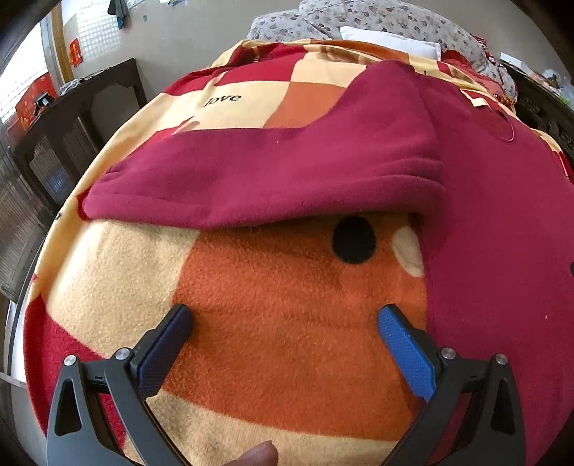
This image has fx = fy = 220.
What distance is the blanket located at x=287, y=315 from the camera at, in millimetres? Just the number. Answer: 98
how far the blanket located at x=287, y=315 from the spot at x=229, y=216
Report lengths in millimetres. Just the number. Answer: 56
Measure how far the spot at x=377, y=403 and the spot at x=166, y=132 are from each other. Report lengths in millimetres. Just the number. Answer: 316
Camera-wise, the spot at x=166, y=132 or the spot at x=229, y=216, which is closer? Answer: spot at x=229, y=216
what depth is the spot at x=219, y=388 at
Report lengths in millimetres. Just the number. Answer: 78
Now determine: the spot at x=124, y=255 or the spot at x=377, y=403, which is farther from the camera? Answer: spot at x=124, y=255
